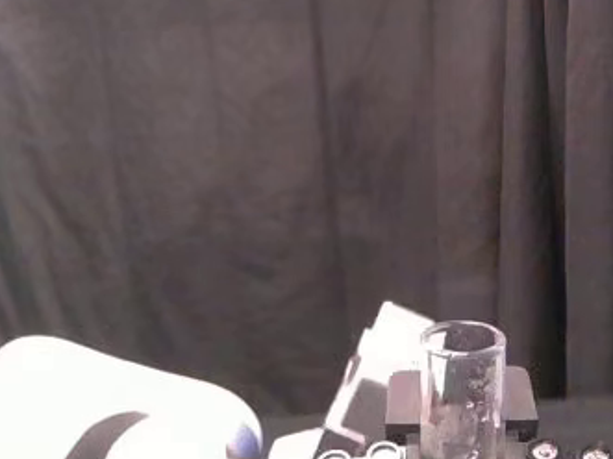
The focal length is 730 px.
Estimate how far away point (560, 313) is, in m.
1.024
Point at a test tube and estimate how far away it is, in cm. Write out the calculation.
Location: (463, 439)
Edges: (420, 431), (502, 430)
Size in pixels = √((502 − 420)² + (431 − 430)²) = 82 px
Actual size ≈ 1.6 cm
Distance = focal length × actual size ÷ size in pixels = 730 × 1.6 ÷ 82 = 14.2 cm
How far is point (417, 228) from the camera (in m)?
1.200
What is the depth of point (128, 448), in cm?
36.7
